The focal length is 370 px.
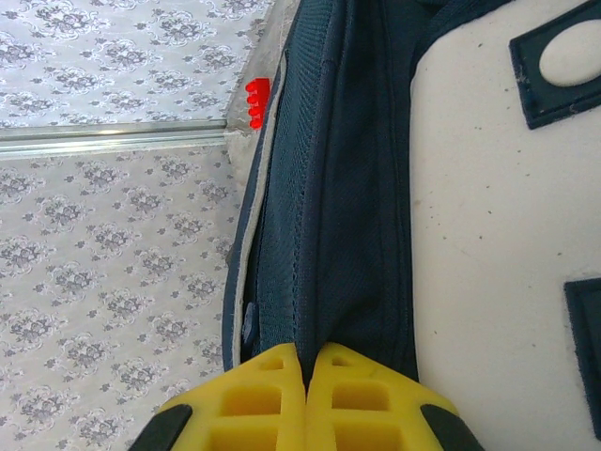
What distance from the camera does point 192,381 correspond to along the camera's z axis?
0.62 meters

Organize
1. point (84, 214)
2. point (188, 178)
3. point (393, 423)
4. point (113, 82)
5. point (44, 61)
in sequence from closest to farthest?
point (393, 423), point (44, 61), point (113, 82), point (84, 214), point (188, 178)

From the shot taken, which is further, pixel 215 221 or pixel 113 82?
pixel 215 221

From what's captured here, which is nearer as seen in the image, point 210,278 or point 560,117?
point 560,117

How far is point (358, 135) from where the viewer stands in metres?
0.10

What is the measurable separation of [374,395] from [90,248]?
64.9cm

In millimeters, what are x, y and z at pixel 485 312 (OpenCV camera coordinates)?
(40, 19, 80)

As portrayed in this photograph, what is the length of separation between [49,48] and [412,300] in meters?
0.55

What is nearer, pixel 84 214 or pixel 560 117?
pixel 560 117

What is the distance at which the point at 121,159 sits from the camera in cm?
66.3

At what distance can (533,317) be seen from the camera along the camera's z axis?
0.07 m

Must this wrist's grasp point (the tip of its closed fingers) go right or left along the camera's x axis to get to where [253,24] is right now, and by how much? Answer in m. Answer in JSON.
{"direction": "left", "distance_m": 0.067}

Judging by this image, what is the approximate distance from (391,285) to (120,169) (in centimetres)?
67.1

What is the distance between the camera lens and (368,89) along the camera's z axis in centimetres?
10.6

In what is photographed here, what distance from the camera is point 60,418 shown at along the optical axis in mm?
533

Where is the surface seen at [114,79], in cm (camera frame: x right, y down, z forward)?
(-27.6, -21.6, 53.5)

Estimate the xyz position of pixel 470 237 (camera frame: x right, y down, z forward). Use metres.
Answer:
(0.039, 0.003, 0.084)

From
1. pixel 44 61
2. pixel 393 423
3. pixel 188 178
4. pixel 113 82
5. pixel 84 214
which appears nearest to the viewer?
pixel 393 423

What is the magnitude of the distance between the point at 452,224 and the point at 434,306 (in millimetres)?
21

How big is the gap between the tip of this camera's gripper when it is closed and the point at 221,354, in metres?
0.60

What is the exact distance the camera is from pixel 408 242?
0.327ft

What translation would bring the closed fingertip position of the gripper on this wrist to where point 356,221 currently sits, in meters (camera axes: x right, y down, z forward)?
(0.013, -0.037, 0.004)

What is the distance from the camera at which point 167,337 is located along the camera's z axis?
0.62m

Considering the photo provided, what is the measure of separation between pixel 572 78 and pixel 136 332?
2.156 ft

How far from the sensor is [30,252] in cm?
57.2

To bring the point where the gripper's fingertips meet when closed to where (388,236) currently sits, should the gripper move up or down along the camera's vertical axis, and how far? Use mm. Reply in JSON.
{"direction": "up", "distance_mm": 33}

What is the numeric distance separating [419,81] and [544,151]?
4.2 cm
